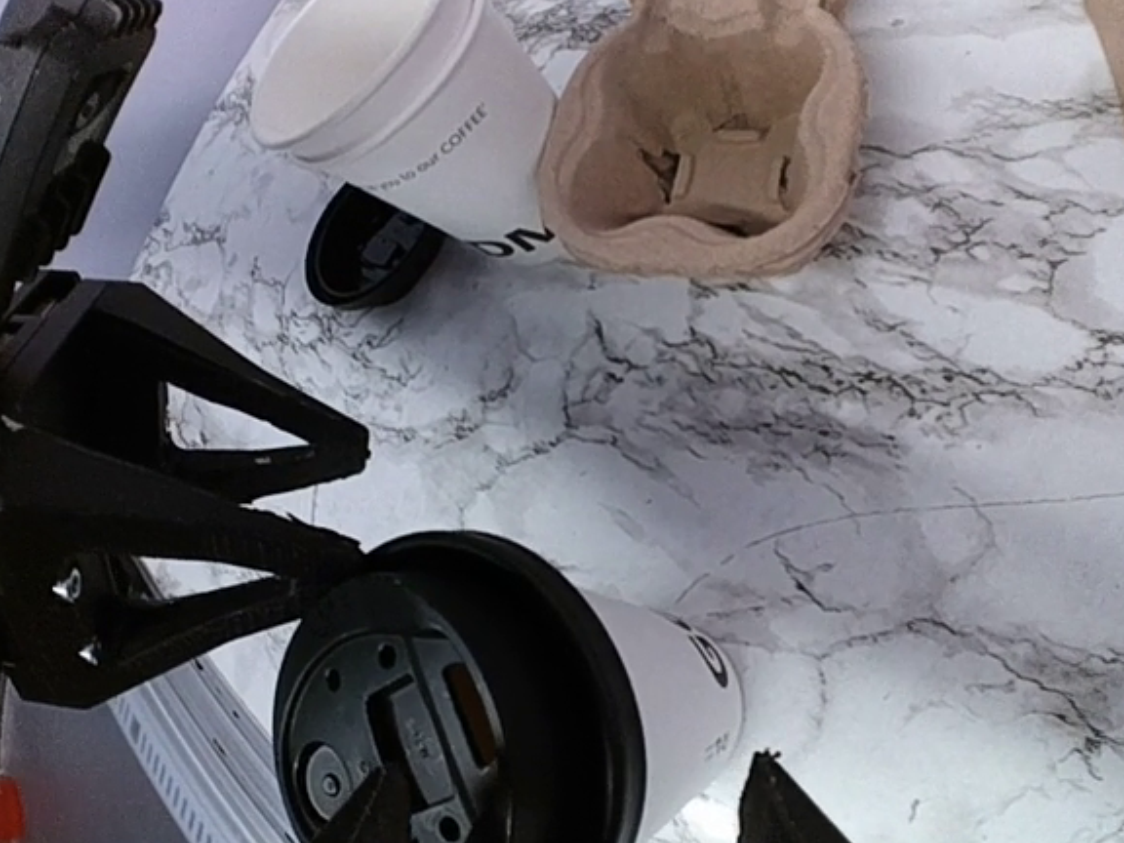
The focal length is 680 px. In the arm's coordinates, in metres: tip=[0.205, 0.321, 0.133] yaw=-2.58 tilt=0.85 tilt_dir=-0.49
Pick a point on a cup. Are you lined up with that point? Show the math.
Cup: pixel (412, 98)
Going straight down, the gripper lands at: (610, 784)
Gap right in the image ≈ -0.055 m
Gap up in the image ≈ 0.169 m
Image right, in the arm's axes = (cos(yaw), sin(yaw)) = (cos(-2.58), sin(-2.58)) = (-0.846, -0.533)
Image up, in the arm's axes = (-sin(yaw), cos(yaw)) = (0.533, -0.846)
Move = gap right × image right + gap up × image up = -0.055 × (-0.846, -0.533) + 0.169 × (0.533, -0.846) = (0.137, -0.114) m
Goal = tip + move = (0.205, 0.321) + (0.137, -0.114) = (0.342, 0.207) m
Distance to move = √(0.137² + (-0.114)²) = 0.178 m
Lined up (within 0.02 m)? 0.178 ≥ 0.02, so no
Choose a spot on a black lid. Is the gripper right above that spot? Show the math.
Black lid: pixel (369, 254)
Going straight down, the gripper lands at: (610, 784)
Gap right in the image ≈ -0.178 m
Gap up in the image ≈ 0.210 m
Image right, in the arm's axes = (cos(yaw), sin(yaw)) = (cos(-2.58), sin(-2.58)) = (-0.846, -0.533)
Image up, in the arm's axes = (-sin(yaw), cos(yaw)) = (0.533, -0.846)
Move = gap right × image right + gap up × image up = -0.178 × (-0.846, -0.533) + 0.210 × (0.533, -0.846) = (0.263, -0.083) m
Goal = tip + move = (0.205, 0.321) + (0.263, -0.083) = (0.468, 0.238) m
Distance to move = √(0.263² + (-0.083)²) = 0.276 m
Lined up (within 0.02 m)? 0.276 ≥ 0.02, so no
